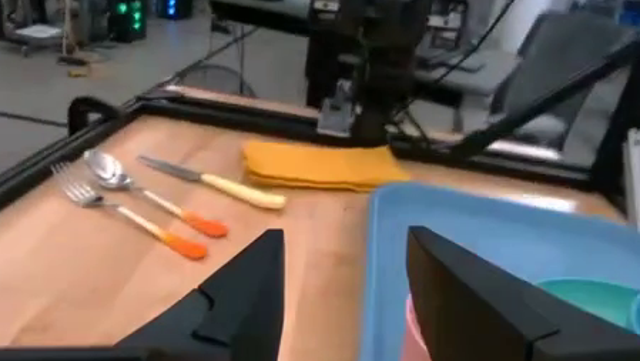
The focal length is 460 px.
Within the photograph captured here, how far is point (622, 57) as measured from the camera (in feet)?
2.08

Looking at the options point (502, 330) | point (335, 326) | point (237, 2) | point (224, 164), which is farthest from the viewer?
point (237, 2)

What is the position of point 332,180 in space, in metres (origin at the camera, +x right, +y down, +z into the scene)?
(0.016, 0.000, 0.600)

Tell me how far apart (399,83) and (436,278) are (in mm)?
622

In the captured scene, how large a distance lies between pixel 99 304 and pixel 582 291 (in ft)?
1.35

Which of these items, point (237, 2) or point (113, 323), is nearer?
point (113, 323)

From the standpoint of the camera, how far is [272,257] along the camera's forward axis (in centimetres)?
8.9

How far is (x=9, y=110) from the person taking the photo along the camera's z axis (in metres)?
2.61

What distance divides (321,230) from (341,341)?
0.513 ft

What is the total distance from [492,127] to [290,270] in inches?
17.60

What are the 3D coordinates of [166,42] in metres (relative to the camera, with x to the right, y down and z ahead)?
(-1.613, -1.444, 4.689)

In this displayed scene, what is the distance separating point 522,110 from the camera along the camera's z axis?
27.58 inches

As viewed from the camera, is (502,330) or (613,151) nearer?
(502,330)

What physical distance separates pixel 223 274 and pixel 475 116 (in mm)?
1064

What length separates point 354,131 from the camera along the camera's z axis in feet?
2.36

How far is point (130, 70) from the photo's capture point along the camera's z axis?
3.68 m

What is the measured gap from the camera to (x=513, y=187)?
2.304 feet

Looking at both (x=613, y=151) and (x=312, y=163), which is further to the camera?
(x=613, y=151)

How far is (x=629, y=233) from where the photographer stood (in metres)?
0.57

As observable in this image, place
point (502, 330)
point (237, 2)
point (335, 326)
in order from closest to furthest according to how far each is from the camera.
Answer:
point (502, 330), point (335, 326), point (237, 2)

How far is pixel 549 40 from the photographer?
1808 mm

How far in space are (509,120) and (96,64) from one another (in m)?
3.71

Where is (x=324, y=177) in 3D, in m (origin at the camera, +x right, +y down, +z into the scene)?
(0.005, -0.004, 0.604)
